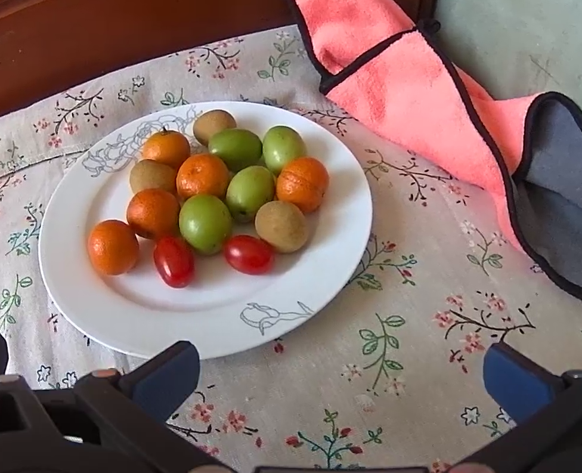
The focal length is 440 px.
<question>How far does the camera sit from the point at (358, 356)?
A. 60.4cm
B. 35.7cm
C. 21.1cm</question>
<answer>C</answer>
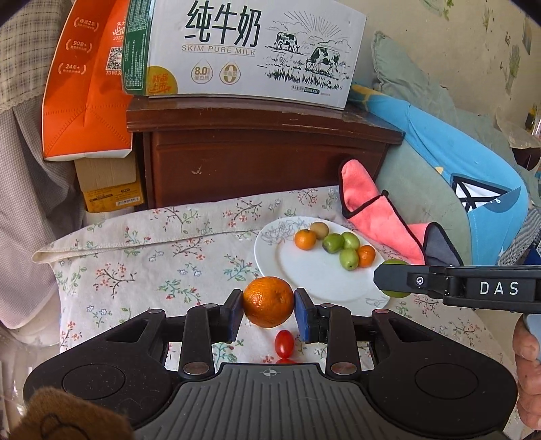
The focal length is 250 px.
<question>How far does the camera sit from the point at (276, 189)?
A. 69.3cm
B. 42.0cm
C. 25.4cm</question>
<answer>B</answer>
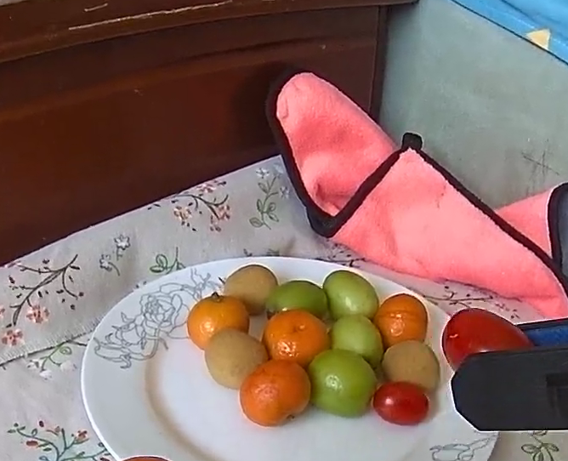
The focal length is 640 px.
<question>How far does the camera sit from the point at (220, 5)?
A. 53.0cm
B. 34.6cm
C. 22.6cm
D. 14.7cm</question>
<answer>B</answer>
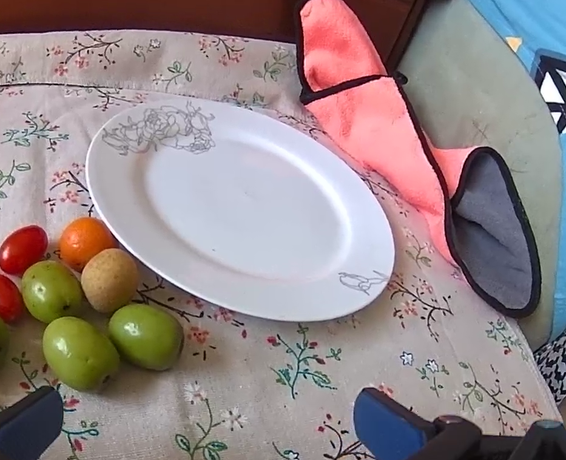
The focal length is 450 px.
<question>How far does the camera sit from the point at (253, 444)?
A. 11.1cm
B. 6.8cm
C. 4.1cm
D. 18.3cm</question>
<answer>D</answer>
